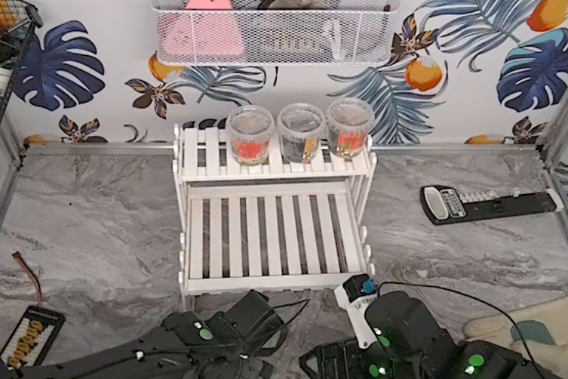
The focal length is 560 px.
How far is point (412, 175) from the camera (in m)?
1.202
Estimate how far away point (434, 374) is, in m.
0.616
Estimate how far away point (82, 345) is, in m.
0.952
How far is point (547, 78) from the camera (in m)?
1.141
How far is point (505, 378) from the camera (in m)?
0.567
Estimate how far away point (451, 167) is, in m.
1.214
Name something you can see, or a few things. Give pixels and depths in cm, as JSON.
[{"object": "clear seed container front", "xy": [250, 127], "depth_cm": 79.5}, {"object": "clear seed container dark seeds", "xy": [301, 124], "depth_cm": 80.1}, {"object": "pink triangular packet", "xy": [207, 27], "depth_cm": 96.2}]
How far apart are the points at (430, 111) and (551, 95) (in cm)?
24.8
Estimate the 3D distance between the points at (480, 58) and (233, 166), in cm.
59.0
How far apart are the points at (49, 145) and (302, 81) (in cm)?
59.1
